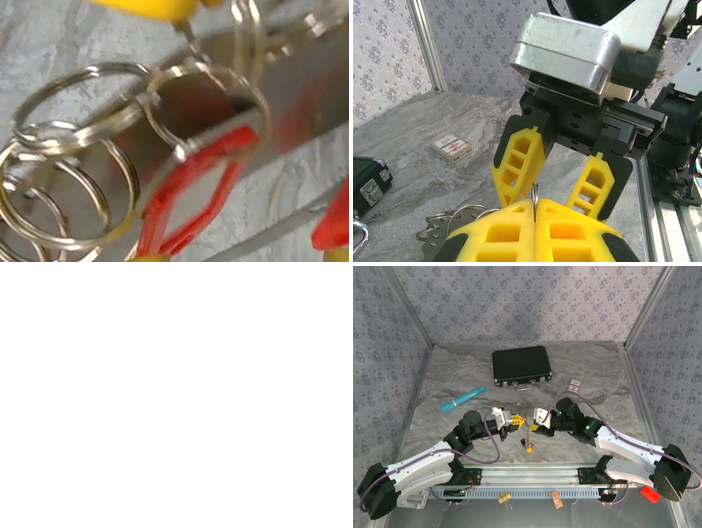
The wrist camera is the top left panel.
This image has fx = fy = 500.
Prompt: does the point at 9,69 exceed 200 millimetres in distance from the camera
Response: yep

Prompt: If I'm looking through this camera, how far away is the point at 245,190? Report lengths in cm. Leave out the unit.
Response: 27.8

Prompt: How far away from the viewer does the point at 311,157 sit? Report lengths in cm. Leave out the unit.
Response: 29.1

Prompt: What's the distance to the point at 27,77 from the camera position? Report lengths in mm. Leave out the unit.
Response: 303

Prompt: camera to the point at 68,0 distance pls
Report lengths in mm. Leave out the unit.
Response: 334

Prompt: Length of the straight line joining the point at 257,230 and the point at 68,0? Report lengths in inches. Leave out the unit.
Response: 7.5

